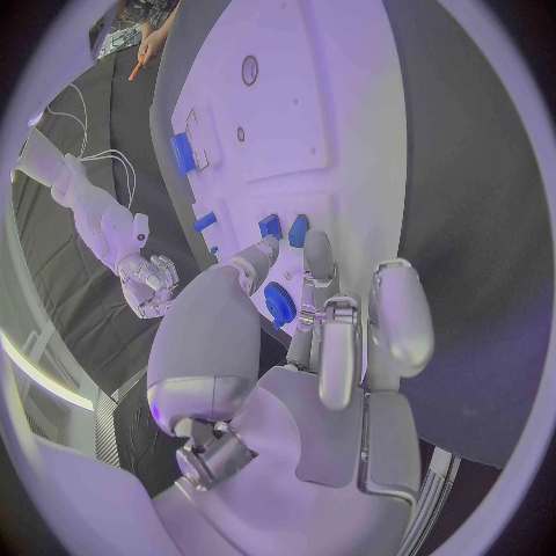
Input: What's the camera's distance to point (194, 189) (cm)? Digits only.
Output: 29.7
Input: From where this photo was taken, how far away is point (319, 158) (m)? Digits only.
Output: 0.097
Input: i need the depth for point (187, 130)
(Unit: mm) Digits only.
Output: 204
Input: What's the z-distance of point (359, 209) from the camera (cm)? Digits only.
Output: 10.0
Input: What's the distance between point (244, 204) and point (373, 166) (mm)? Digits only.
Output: 148
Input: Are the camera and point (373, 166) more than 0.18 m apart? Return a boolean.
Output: False
